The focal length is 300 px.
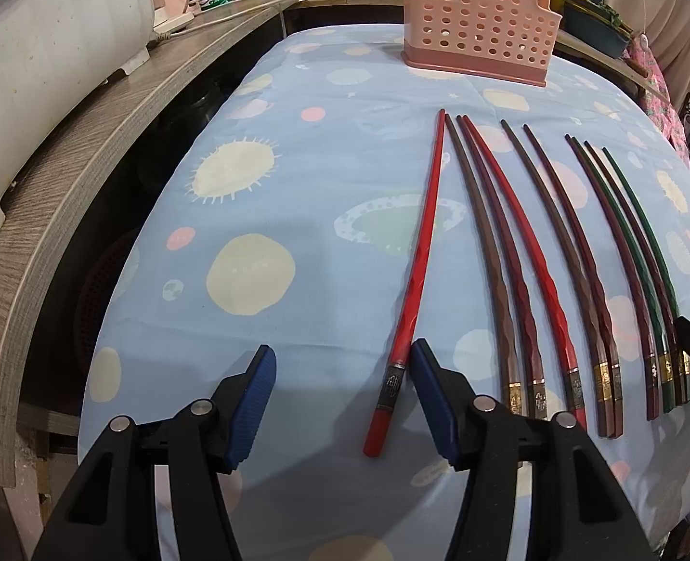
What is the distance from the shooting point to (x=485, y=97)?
21.8cm

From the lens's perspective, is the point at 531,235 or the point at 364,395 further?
the point at 531,235

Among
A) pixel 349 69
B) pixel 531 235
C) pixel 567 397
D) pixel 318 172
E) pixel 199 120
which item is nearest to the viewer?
pixel 567 397

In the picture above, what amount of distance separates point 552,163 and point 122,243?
1.959 ft

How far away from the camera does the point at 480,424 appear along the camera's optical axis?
6.8 cm

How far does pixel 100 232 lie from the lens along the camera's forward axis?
0.41 metres

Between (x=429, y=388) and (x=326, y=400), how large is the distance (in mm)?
45

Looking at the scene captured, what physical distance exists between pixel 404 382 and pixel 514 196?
0.13 metres

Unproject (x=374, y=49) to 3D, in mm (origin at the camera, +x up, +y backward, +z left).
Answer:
(285, -284, -38)

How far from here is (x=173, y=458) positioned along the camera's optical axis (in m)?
0.05

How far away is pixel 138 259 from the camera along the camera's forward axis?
156mm

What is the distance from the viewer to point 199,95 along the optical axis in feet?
1.22

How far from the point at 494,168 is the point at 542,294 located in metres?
0.09

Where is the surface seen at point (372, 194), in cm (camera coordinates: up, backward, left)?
(4.9, -16.5, -1.6)

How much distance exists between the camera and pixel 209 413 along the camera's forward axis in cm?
7.2

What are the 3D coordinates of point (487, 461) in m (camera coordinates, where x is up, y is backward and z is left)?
(-0.042, -0.053, -0.033)

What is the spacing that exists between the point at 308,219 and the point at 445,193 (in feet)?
0.27

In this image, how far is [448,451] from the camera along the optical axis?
66 mm

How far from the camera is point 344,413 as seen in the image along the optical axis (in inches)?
4.45

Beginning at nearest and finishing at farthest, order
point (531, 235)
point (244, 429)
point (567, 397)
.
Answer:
point (244, 429) → point (567, 397) → point (531, 235)

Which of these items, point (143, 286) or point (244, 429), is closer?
point (244, 429)

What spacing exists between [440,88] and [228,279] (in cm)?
24.7

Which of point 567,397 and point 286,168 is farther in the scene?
point 286,168
